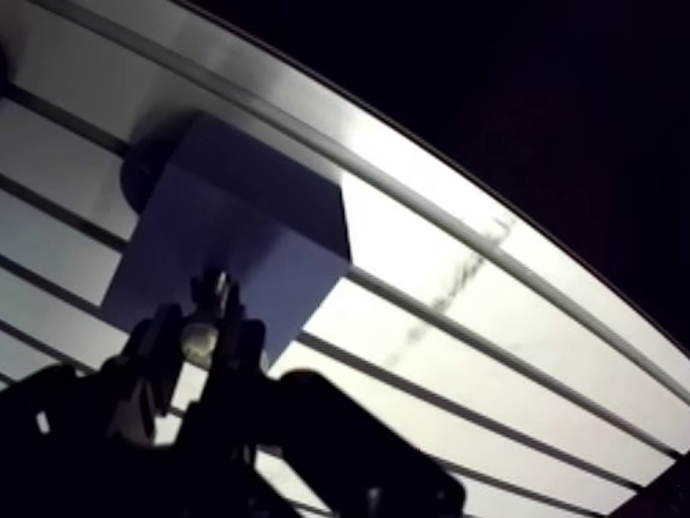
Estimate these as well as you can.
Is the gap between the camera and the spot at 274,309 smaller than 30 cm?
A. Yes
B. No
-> A
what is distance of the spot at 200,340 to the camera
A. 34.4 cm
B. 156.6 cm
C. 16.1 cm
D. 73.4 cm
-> C
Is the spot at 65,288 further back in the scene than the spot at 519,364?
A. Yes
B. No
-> B
